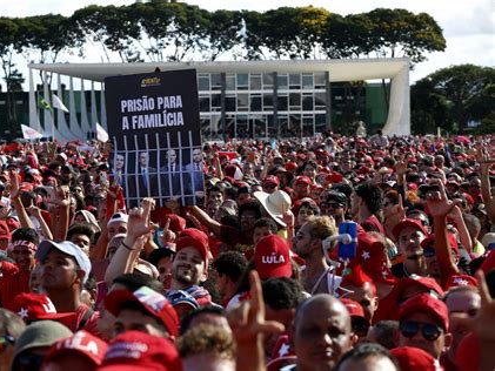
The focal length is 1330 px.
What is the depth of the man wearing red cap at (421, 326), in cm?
577.3
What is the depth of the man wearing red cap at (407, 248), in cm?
852.3
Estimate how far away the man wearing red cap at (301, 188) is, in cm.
1370.7
